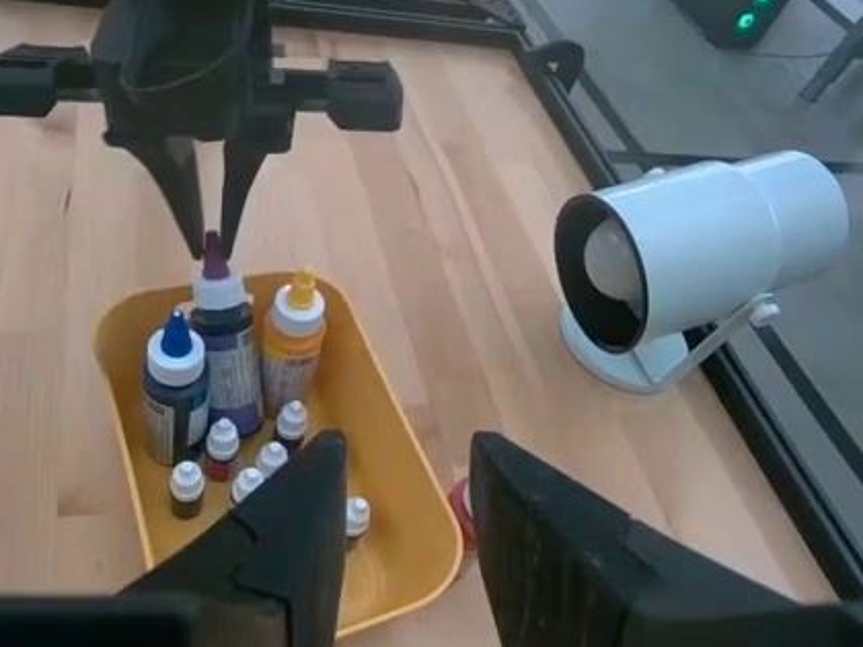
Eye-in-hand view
- Wider than 80 mm? I mean the orange bottle at (296, 317).
- no
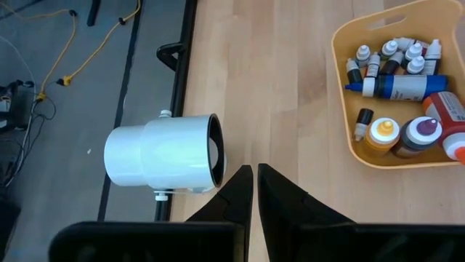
- Wider than 40 mm? I mean the big white cylinder at (160, 156).
- yes
